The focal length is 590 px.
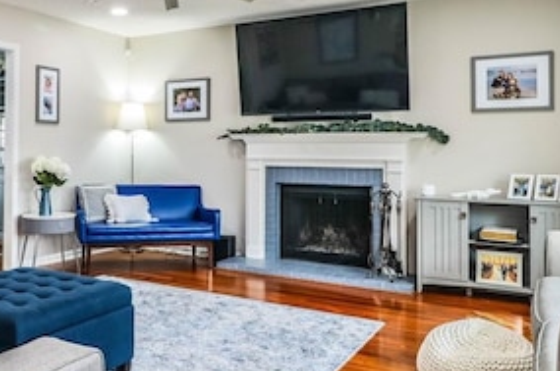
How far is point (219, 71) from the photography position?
646cm

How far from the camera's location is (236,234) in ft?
21.4

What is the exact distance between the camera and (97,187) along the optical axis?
19.3 ft

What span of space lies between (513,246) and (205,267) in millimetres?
2609

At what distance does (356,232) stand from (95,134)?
9.58 feet

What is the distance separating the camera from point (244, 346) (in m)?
3.58

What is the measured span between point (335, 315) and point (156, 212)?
97.3 inches

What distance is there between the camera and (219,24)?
634 centimetres

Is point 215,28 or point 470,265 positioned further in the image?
point 215,28

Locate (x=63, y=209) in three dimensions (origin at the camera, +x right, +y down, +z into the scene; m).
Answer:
(-2.23, 0.25, 5.81)

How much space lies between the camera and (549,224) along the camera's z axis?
5.08 m

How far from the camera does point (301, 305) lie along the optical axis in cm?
464

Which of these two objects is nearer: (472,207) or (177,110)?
(472,207)

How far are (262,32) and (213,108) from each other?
103 centimetres

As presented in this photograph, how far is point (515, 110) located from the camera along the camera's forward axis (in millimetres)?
5558

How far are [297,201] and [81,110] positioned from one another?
2.47m

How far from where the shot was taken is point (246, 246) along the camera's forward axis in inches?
250

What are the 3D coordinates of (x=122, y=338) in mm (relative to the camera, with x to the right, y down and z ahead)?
(-821, 793, 3003)

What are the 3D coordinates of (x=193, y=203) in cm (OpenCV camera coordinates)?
(-94, 18, 623)

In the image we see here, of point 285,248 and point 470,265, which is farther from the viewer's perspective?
point 285,248

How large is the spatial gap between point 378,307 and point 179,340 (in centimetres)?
174
